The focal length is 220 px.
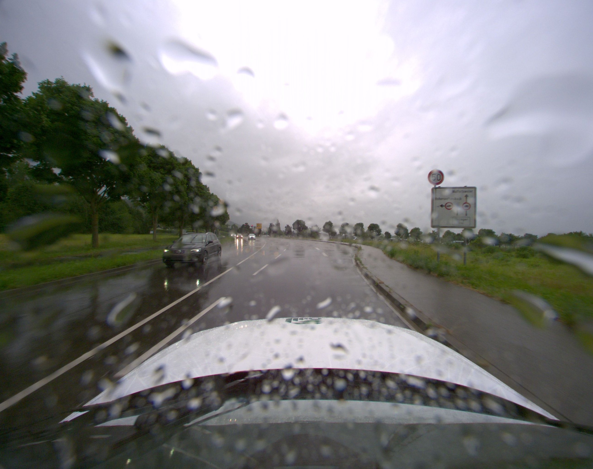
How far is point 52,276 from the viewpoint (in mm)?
6878

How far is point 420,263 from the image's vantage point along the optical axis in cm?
832

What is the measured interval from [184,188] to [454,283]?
93.7 feet

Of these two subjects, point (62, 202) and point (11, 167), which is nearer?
point (11, 167)

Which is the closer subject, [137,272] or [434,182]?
[434,182]

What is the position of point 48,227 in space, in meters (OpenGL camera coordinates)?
(-48.62, 1.15, -42.85)

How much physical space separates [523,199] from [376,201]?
15.0 feet

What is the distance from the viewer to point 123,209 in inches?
2854

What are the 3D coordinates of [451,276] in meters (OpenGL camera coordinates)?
(4.38, -1.25, -6.46)

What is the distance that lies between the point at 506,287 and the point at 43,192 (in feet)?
228

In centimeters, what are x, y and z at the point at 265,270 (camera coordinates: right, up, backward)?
(-147, -154, -939)

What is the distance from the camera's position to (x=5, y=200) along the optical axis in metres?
11.0

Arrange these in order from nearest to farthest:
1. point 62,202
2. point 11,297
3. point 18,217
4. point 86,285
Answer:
point 11,297
point 86,285
point 18,217
point 62,202

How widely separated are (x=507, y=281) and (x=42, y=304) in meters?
13.0

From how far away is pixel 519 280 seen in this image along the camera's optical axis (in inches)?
226

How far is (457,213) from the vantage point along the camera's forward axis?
8167 mm

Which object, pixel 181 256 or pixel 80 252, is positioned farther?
pixel 80 252

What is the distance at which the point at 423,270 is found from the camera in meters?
8.14

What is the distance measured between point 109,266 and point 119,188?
1083 cm

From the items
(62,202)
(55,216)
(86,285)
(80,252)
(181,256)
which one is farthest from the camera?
(62,202)

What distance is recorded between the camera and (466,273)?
21.1 feet

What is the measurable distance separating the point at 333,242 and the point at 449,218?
36.2 m

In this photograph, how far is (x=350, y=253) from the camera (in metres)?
12.7
